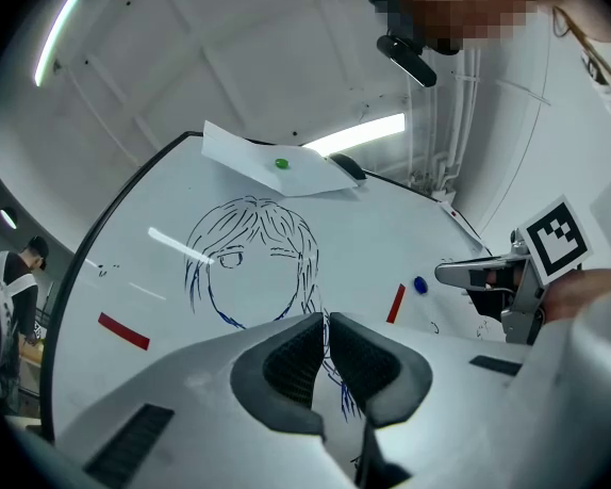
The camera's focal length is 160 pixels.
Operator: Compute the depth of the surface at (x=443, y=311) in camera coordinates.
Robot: Roughly 7.9 inches.
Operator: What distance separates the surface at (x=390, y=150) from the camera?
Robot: About 80.6 inches.
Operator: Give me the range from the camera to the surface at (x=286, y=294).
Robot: Roughly 6.4 inches from the viewpoint.
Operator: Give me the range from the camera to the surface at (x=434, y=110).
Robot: Roughly 50.2 inches from the viewpoint.
